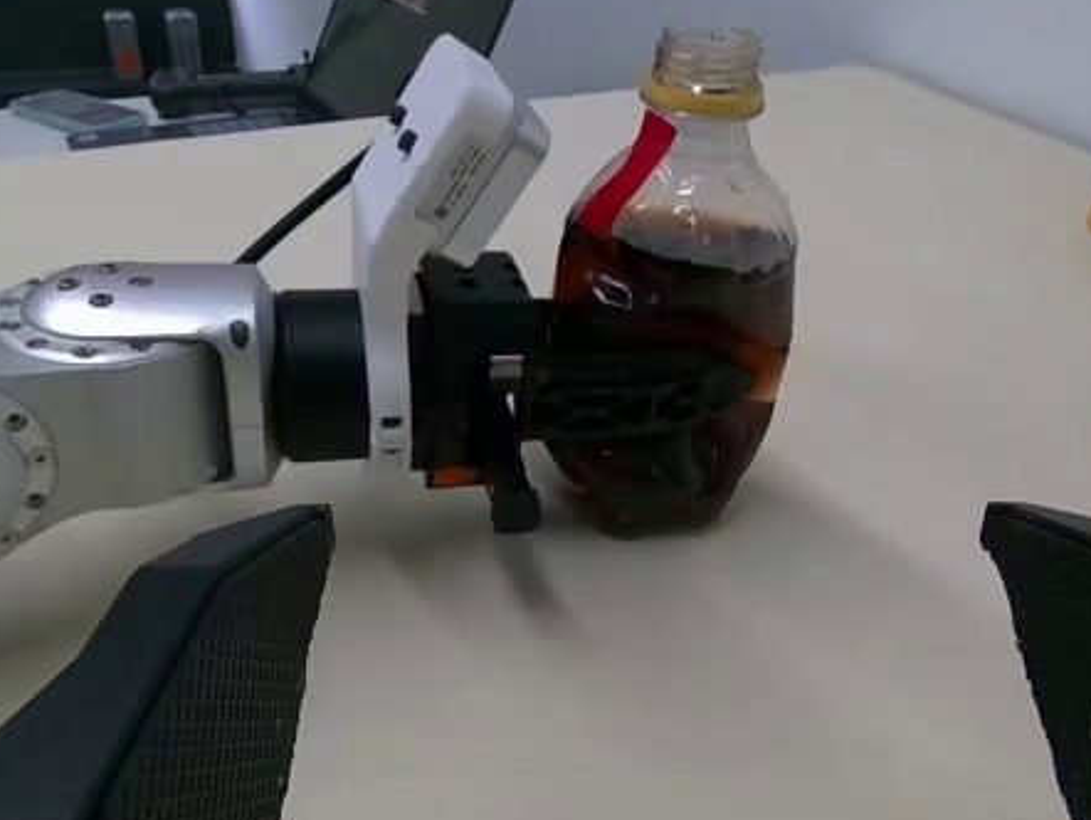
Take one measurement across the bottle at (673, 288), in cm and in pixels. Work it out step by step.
Actual size ~ 14.4 cm
Opposite edges: (666, 526), (682, 30)
Size in the image = sqrt((682 - 666)**2 + (526 - 30)**2) = 496 px
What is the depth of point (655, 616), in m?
0.282
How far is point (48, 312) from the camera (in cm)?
22.8
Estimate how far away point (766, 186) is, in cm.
26.8
